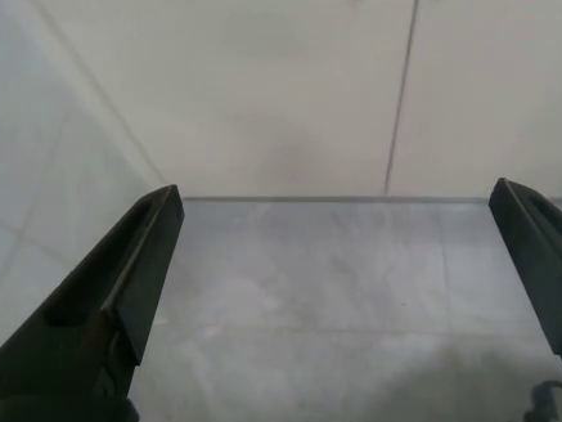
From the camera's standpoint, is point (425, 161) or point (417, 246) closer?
point (425, 161)

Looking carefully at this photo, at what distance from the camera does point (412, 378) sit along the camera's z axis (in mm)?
698

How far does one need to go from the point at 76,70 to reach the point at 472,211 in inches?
29.13

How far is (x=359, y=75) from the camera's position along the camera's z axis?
1.667 ft

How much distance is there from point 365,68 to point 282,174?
10.15 inches

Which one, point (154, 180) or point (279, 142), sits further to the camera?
point (154, 180)

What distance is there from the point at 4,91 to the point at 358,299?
0.615 meters

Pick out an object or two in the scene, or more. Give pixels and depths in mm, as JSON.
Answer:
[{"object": "grey floor", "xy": [322, 314], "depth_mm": 769}]

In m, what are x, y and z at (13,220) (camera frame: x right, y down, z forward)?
(-0.288, 0.010, 0.465)

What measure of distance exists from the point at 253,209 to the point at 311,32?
0.477 m

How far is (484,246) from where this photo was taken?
2.629 ft

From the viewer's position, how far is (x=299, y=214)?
872 mm

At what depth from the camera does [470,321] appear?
736 millimetres

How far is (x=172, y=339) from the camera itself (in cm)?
77.3

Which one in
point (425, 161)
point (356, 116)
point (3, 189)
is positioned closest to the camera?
point (3, 189)

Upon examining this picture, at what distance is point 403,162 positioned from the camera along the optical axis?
66.5 cm

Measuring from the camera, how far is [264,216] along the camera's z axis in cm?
87.7

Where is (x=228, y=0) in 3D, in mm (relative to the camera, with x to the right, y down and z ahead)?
(-53, -216, 432)
